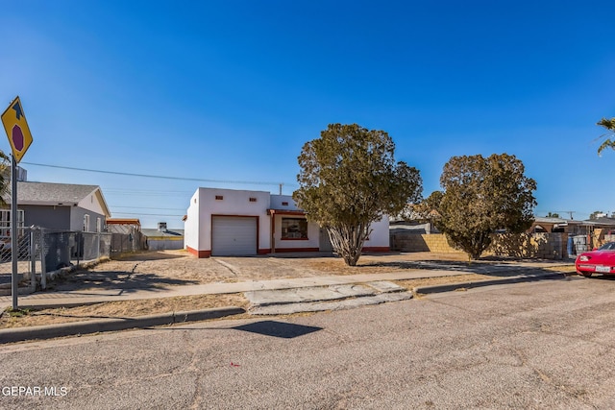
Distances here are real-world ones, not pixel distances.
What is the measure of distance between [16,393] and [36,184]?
21.2m

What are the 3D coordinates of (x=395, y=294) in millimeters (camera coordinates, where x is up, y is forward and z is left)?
(-2134, 8477, -2100)

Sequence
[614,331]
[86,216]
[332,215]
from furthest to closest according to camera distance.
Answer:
[86,216] > [332,215] > [614,331]

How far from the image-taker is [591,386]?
3453 millimetres

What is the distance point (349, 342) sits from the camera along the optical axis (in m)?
4.86

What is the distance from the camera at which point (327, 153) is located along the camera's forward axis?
12.9 m

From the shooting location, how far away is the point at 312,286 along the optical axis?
29.6 feet

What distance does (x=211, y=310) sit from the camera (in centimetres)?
641

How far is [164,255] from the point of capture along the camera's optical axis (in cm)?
2117

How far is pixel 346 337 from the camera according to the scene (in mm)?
5086

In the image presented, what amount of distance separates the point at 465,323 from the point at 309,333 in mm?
2629

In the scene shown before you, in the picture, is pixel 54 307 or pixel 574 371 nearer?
pixel 574 371

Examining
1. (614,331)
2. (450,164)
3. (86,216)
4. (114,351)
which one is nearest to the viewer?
(114,351)

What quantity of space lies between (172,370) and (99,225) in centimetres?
2287

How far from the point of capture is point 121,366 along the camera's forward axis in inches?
157

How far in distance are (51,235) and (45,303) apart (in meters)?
3.30

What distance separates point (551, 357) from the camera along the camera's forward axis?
13.9ft

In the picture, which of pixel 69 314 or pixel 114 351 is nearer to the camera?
pixel 114 351

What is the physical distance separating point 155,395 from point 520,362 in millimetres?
3930

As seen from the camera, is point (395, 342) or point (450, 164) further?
point (450, 164)

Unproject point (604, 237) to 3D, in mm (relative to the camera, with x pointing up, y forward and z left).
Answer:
(-1919, 20844, -17467)

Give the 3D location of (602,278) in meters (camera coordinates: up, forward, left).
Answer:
(-2.43, 11.64, -9.66)

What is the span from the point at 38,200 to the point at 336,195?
15267mm
